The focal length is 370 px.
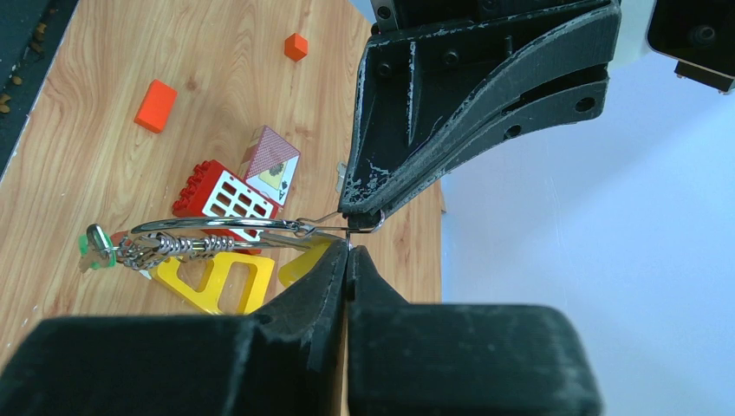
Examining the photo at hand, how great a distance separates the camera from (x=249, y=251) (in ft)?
1.391

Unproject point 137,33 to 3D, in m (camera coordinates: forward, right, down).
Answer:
(0.383, -0.235, -0.179)

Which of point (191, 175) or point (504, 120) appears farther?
point (191, 175)

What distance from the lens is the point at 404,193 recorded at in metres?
0.145

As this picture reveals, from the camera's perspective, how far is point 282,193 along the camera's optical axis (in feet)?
1.548

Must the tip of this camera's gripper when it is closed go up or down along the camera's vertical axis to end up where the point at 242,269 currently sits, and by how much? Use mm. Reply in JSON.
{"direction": "down", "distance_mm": 55}

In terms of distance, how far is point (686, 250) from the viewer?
574mm

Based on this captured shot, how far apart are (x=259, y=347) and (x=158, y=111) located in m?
0.403

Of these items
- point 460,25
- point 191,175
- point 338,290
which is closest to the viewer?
point 338,290

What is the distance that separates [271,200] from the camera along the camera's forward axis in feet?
1.461

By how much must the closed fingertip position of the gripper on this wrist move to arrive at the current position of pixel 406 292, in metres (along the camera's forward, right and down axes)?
(0.541, 0.086, 0.143)

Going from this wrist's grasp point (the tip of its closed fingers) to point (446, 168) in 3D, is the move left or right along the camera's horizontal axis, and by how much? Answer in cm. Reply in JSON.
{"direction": "right", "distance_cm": 4.0}

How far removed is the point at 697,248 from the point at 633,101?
28.7 cm

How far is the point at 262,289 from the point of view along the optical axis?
17.10 inches

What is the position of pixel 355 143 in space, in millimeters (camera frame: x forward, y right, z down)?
(153, -3, -26)

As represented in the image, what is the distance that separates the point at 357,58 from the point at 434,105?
23.33 inches

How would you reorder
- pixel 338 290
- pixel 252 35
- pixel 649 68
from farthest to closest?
pixel 649 68, pixel 252 35, pixel 338 290

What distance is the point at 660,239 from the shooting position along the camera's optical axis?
0.597 meters

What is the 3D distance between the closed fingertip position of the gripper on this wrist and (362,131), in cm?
5.0

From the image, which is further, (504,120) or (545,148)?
(545,148)

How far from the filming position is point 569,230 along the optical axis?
0.686 metres

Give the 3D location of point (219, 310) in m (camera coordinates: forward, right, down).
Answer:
(0.387, -0.150, 0.109)

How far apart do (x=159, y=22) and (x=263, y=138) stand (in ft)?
0.537

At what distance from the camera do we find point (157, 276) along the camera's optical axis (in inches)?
13.82

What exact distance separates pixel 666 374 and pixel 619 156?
0.365m

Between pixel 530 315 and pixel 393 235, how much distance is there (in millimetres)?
654

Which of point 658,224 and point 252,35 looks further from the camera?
point 658,224
